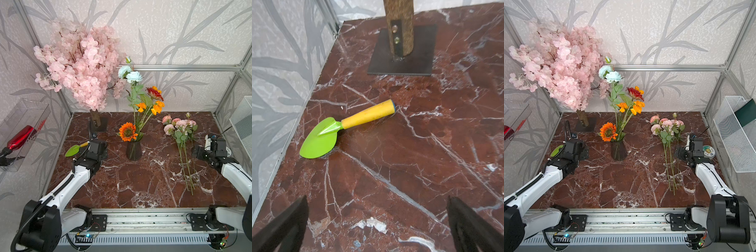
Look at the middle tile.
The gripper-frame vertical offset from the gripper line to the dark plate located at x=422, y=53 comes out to 7.7 centimeters up.
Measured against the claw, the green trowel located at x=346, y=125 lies left.
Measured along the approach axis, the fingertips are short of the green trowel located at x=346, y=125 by 16.9 centimeters.
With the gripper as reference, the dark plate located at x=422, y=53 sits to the right.
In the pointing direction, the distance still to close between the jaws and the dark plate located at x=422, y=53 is 28.3 centimeters.
